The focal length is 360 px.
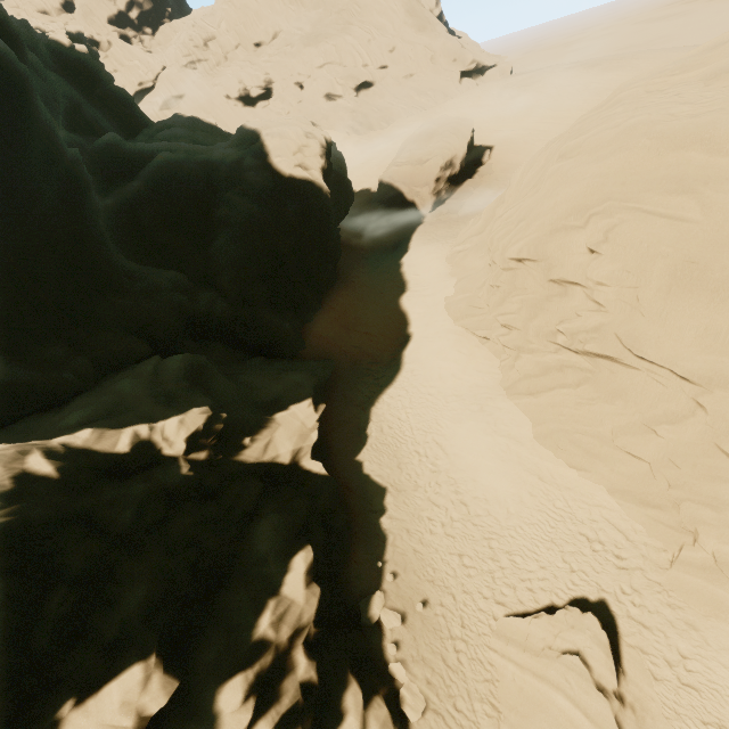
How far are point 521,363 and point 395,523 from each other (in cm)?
925

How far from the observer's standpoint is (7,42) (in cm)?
2062

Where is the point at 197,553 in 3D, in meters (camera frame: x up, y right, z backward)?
(-5.64, -4.99, -10.91)

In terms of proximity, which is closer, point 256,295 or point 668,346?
point 668,346

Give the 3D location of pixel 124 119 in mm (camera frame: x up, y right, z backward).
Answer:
(23234, -22695, -34500)

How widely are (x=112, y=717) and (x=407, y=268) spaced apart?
2706cm

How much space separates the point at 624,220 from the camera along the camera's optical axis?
36.7 feet

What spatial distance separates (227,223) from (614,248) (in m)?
22.2

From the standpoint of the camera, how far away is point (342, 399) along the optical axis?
2152 cm

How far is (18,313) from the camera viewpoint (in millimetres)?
16391

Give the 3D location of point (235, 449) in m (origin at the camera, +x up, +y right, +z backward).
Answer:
(-3.42, -5.21, -14.68)

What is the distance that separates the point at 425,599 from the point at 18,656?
1114cm

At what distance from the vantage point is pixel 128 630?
8.69 meters

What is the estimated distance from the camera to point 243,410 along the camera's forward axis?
635 inches

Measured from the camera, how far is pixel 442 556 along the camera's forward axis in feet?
47.0

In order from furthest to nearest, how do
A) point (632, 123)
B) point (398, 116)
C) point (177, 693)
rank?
point (398, 116), point (632, 123), point (177, 693)

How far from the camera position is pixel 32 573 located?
27.1 feet

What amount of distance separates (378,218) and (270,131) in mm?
14296

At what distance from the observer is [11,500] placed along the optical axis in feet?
28.8

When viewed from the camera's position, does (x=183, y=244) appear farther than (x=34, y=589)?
Yes

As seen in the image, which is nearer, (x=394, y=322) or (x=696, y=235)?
(x=696, y=235)

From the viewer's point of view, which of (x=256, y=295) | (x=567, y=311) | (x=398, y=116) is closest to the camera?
(x=567, y=311)

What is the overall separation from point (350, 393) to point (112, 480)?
12810 millimetres
